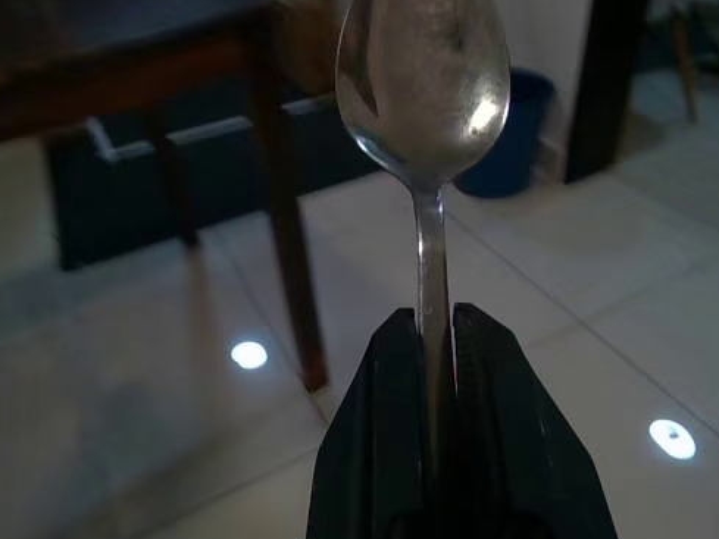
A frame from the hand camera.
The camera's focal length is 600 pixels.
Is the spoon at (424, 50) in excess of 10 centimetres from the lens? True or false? True
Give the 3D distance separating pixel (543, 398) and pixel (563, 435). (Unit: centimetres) Roughly 0.7 centimetres
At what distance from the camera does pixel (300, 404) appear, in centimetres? Roughly 106.4 centimetres
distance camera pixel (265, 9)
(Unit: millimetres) Roughly 665 millimetres
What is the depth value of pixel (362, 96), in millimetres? Roughly 129 millimetres
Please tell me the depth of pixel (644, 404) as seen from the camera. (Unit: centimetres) Roughly 99.3 centimetres
